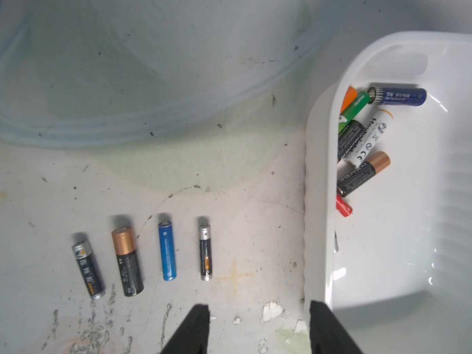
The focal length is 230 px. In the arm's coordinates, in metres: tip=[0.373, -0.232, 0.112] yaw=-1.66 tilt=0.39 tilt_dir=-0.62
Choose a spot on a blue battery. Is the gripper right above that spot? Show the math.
Blue battery: at (165, 228)
Going straight down, the gripper lands at: (237, 219)
Offset right in the image ~ -0.055 m
Offset up in the image ~ 0.000 m
Image right, in the arm's axes = (cos(yaw), sin(yaw)) = (cos(-1.66), sin(-1.66)) = (-0.089, -0.996)
Image up, in the arm's axes = (-sin(yaw), cos(yaw)) = (0.996, -0.089)
Move = offset right * image right + offset up * image up = -0.055 * (-0.089, -0.996) + 0.000 * (0.996, -0.089) = (0.005, 0.055) m
New position = tip + move = (0.373, -0.232) + (0.005, 0.055) = (0.378, -0.177) m
Length of the move = sqrt(0.005**2 + 0.055**2) = 0.055 m
Lined up (within 0.02 m)? 0.055 >= 0.02, so no
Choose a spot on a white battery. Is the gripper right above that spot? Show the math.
White battery: at (380, 121)
Going straight down, the gripper lands at: (237, 219)
Offset right in the image ~ 0.119 m
Offset up in the image ~ 0.076 m
Image right, in the arm's axes = (cos(yaw), sin(yaw)) = (cos(-1.66), sin(-1.66)) = (-0.089, -0.996)
Image up, in the arm's axes = (-sin(yaw), cos(yaw)) = (0.996, -0.089)
Move = offset right * image right + offset up * image up = 0.119 * (-0.089, -0.996) + 0.076 * (0.996, -0.089) = (0.065, -0.125) m
New position = tip + move = (0.373, -0.232) + (0.065, -0.125) = (0.438, -0.357) m
Length of the move = sqrt(0.065**2 + (-0.125)**2) = 0.141 m
Lined up (within 0.02 m)? 0.141 >= 0.02, so no
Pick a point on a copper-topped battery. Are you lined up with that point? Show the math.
Copper-topped battery: at (122, 234)
Going straight down, the gripper lands at: (237, 219)
Offset right in the image ~ -0.084 m
Offset up in the image ~ -0.001 m
Image right, in the arm's axes = (cos(yaw), sin(yaw)) = (cos(-1.66), sin(-1.66)) = (-0.089, -0.996)
Image up, in the arm's axes = (-sin(yaw), cos(yaw)) = (0.996, -0.089)
Move = offset right * image right + offset up * image up = -0.084 * (-0.089, -0.996) + (-0.001) * (0.996, -0.089) = (0.006, 0.084) m
New position = tip + move = (0.373, -0.232) + (0.006, 0.084) = (0.379, -0.148) m
Length of the move = sqrt(0.006**2 + 0.084**2) = 0.084 m
Lined up (within 0.02 m)? 0.084 >= 0.02, so no
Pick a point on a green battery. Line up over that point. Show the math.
Green battery: at (362, 101)
Going straight down, the gripper lands at: (237, 219)
Offset right in the image ~ 0.100 m
Offset up in the image ~ 0.090 m
Image right, in the arm's axes = (cos(yaw), sin(yaw)) = (cos(-1.66), sin(-1.66)) = (-0.089, -0.996)
Image up, in the arm's axes = (-sin(yaw), cos(yaw)) = (0.996, -0.089)
Move = offset right * image right + offset up * image up = 0.100 * (-0.089, -0.996) + 0.090 * (0.996, -0.089) = (0.081, -0.108) m
New position = tip + move = (0.373, -0.232) + (0.081, -0.108) = (0.454, -0.340) m
Length of the move = sqrt(0.081**2 + (-0.108)**2) = 0.135 m
Lined up already (within 0.02 m)? 0.135 >= 0.02, so no
